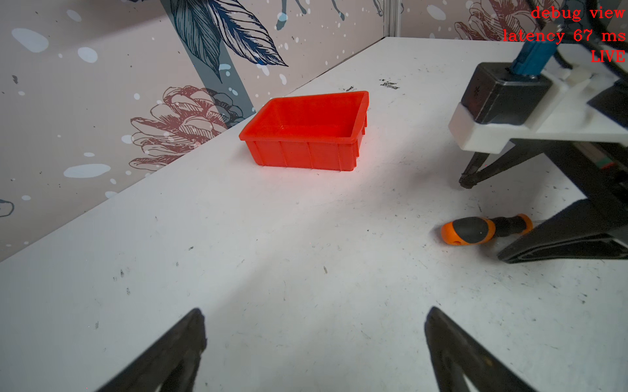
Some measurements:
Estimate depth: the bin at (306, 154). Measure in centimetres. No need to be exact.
34
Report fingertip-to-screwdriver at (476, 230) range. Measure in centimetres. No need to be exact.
20
